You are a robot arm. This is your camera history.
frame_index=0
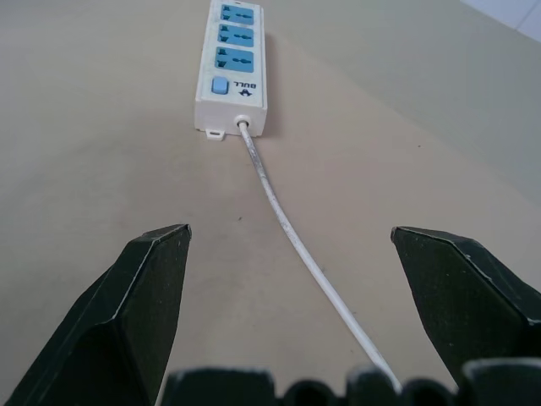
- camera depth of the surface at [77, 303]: 0.06 m
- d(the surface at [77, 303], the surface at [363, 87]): 0.39 m
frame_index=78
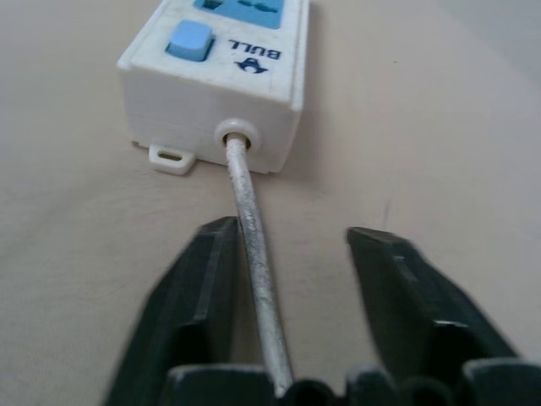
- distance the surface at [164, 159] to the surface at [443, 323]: 0.10 m
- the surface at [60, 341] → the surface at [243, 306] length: 0.05 m
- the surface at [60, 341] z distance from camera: 0.09 m
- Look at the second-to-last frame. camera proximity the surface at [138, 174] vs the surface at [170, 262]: The surface at [170, 262]
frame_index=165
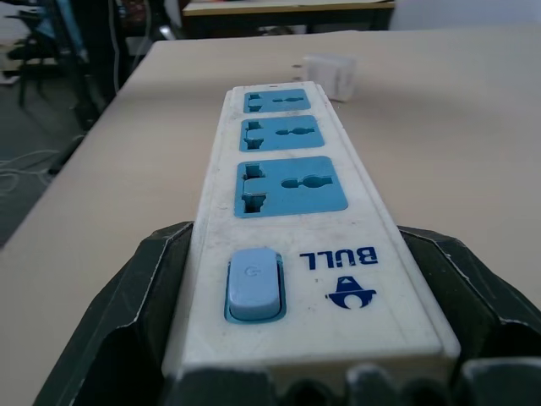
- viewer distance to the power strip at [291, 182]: 0.11 m
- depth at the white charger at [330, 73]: 0.31 m
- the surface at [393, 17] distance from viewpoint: 1.06 m
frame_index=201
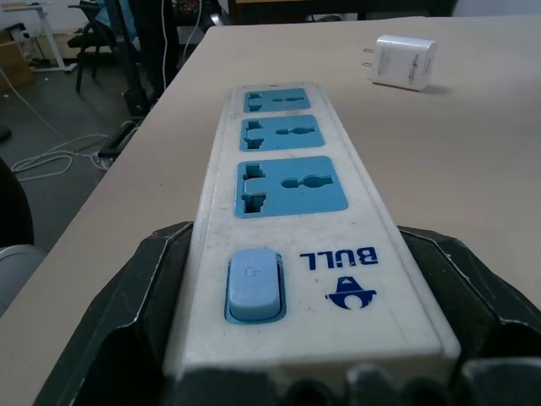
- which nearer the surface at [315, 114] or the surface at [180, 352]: The surface at [180, 352]
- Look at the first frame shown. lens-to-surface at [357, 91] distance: 0.38 m
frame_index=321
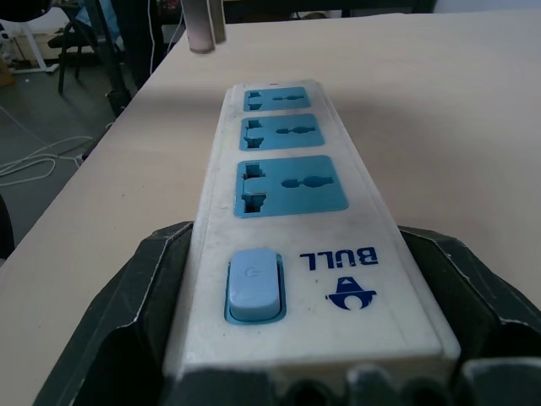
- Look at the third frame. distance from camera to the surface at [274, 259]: 0.07 m
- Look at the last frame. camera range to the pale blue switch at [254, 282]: 0.07 m
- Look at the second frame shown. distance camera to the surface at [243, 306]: 0.09 m
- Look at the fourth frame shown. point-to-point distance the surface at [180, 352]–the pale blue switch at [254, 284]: 0.02 m
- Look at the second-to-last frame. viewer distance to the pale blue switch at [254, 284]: 0.07 m
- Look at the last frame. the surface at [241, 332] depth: 0.06 m
